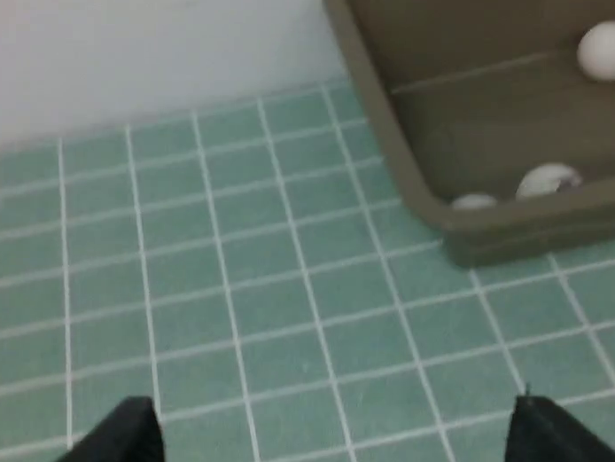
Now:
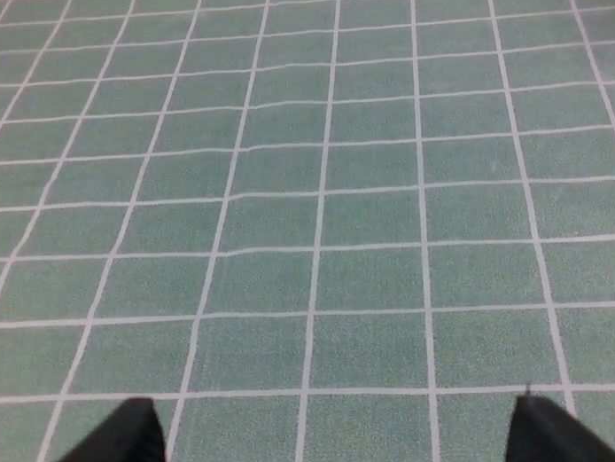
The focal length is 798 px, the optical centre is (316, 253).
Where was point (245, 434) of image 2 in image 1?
out of view
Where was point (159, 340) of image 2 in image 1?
out of view
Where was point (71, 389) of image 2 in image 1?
out of view
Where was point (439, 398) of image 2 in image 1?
out of view
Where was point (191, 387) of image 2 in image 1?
out of view
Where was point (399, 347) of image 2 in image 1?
out of view
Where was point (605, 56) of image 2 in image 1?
[383, 218]
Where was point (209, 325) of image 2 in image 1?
out of view
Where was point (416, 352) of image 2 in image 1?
out of view
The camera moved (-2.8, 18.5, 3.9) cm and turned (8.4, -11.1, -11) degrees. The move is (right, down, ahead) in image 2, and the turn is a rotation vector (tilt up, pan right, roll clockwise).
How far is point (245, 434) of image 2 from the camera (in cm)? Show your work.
Match in image 1: out of view, so can't triangulate
Depth ≈ 30.6 cm
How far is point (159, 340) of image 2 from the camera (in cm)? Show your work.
Match in image 1: out of view, so can't triangulate
Depth ≈ 34.9 cm
